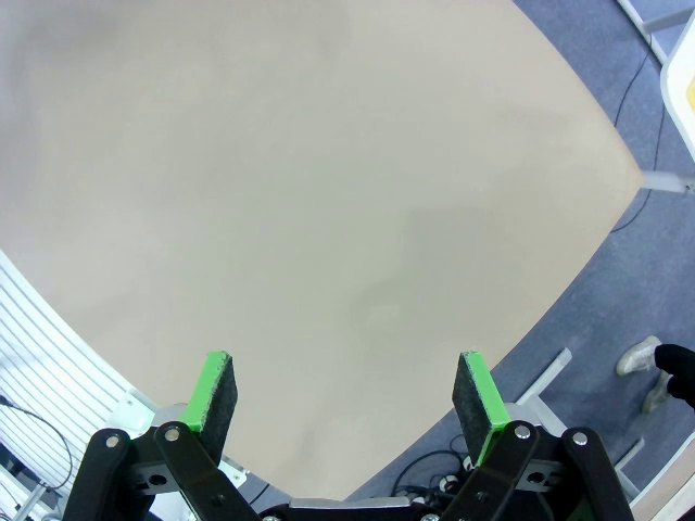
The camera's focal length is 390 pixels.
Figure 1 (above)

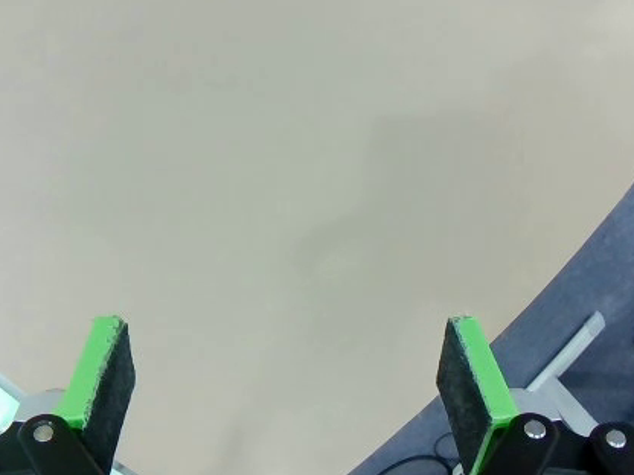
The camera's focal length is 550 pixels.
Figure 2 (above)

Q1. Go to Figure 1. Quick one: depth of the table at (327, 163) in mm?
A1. 363

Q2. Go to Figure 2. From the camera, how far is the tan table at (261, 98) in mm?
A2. 362

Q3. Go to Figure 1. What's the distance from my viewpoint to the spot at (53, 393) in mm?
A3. 534

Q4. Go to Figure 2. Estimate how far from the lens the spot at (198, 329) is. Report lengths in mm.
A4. 404

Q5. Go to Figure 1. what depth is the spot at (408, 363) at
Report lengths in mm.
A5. 414

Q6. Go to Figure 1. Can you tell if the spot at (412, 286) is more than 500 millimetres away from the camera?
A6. no

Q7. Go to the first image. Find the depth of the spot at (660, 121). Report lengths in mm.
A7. 1236

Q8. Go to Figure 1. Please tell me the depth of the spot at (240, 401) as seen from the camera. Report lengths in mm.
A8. 409

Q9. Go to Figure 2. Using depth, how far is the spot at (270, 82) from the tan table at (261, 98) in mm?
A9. 12

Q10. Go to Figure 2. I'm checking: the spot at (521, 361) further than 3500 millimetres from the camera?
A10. no

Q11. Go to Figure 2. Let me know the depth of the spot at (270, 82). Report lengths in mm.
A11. 360

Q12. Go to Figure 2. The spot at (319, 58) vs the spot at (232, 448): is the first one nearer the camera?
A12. yes

